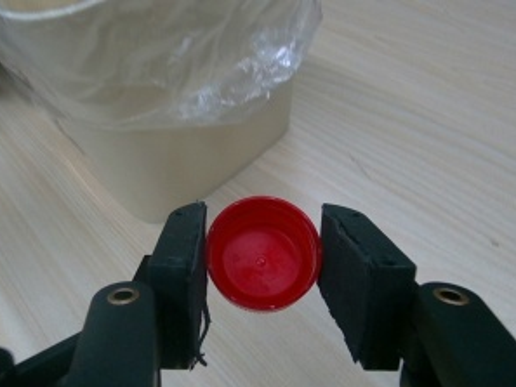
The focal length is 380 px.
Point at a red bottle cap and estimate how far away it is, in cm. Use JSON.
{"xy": [263, 252], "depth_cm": 9.7}
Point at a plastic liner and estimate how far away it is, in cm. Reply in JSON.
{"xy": [211, 72], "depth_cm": 17.7}
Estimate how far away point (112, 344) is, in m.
0.06
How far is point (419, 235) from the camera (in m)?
0.22
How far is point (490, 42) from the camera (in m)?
0.32
